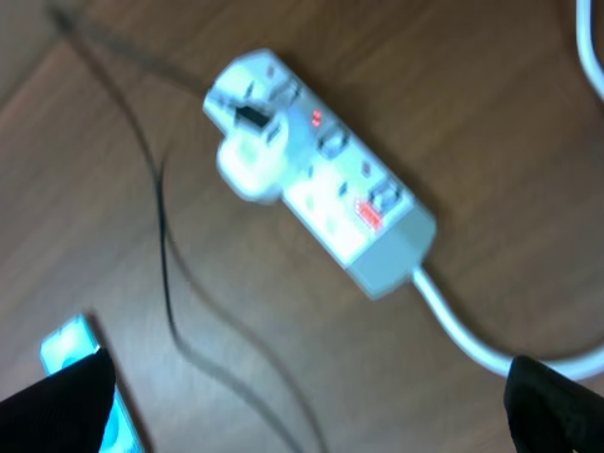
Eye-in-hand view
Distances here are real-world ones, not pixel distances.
Input: The spot at (342, 92) to the spot at (112, 229), how far?
Output: Close to 9.6 inches.
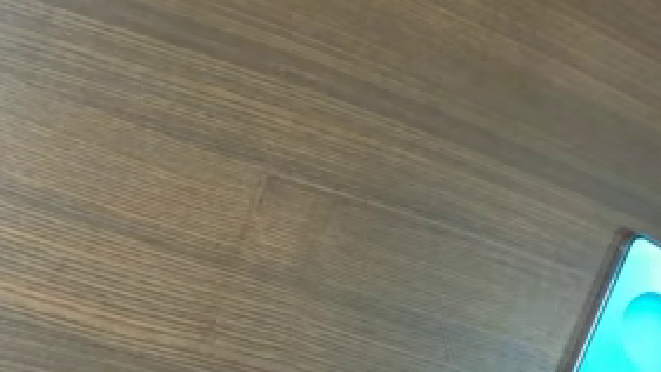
Input: The spot at (459, 316) to the spot at (321, 43), how far?
Output: Close to 6.5 inches.
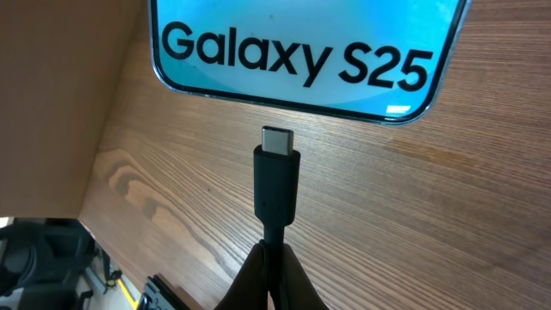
Input: The spot at (78, 124) to the spot at (401, 173), how far?
Output: Close to 29.8 inches.
